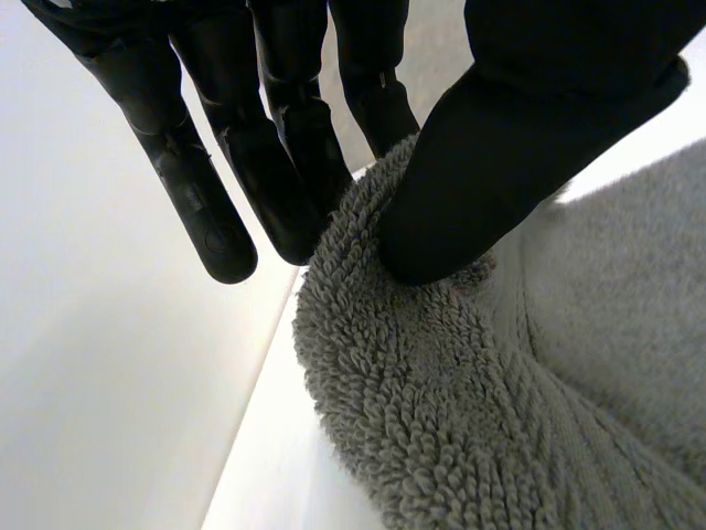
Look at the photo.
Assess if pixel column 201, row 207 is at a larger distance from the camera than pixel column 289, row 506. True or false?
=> false
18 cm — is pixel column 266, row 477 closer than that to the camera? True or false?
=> false
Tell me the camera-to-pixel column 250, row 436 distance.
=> 29 cm
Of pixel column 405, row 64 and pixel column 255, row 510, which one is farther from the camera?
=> pixel column 405, row 64
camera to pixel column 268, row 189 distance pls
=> 13 cm
